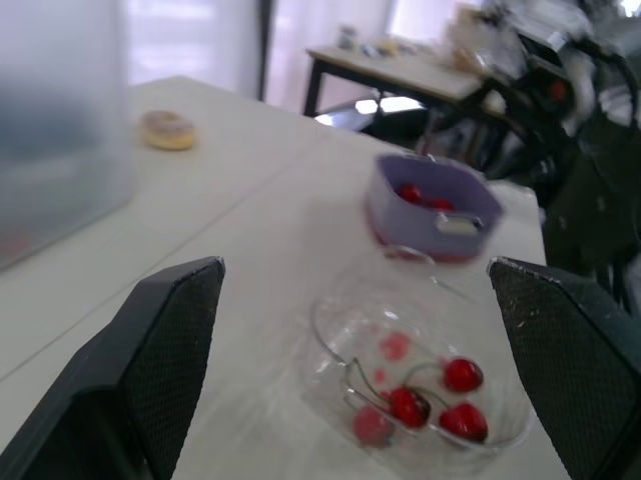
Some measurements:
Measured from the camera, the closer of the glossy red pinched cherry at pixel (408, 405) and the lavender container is the glossy red pinched cherry.
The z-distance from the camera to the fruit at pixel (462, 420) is 11 inches.
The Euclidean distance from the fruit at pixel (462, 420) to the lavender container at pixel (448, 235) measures 9 inches.
